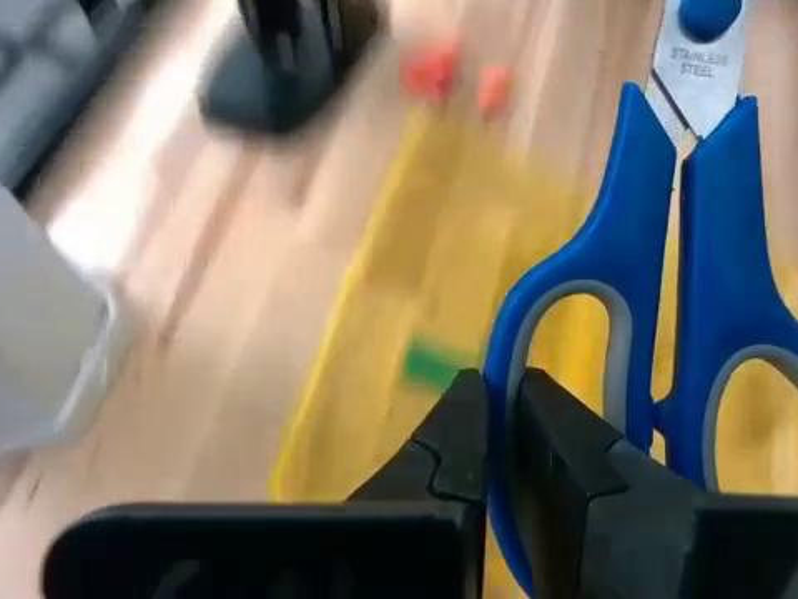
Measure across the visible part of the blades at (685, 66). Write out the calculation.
Physical size ≈ 1.6 cm
Edge pixels: (652, 61), (738, 74)
Size in pixels = √((738 − 652)² + (74 − 61)²) = 87 px
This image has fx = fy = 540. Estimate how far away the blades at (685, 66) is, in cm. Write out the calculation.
Depth = focal length × physical size ÷ size in pixels = 540 × 1.6 ÷ 87 = 9.9 cm
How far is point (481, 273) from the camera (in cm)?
32.3
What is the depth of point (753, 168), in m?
0.10
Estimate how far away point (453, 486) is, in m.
0.06
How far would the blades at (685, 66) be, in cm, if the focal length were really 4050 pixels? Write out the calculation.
Depth = focal length × physical size ÷ size in pixels = 4050 × 1.6 ÷ 87 = 74.5 cm
